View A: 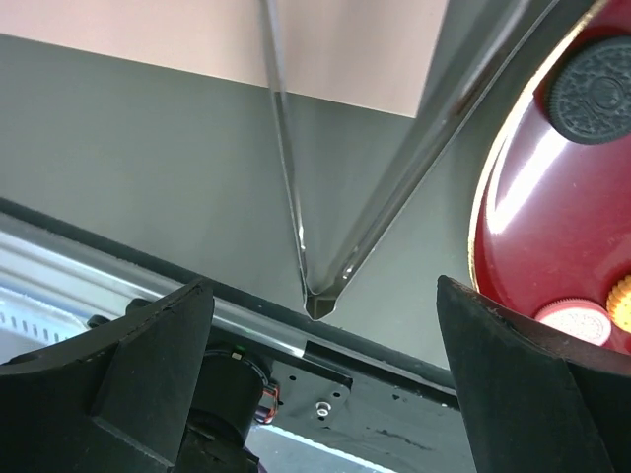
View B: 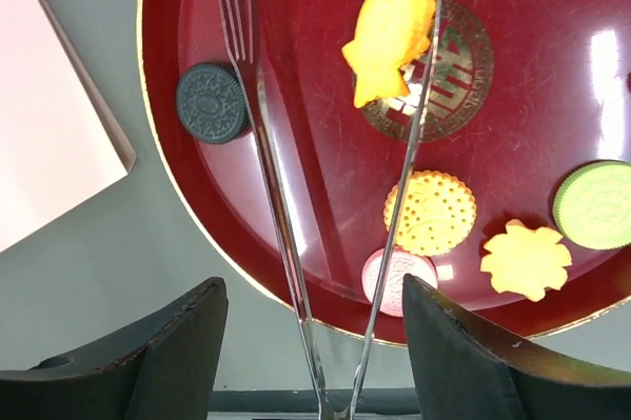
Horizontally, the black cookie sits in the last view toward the left.
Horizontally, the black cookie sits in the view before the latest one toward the right.
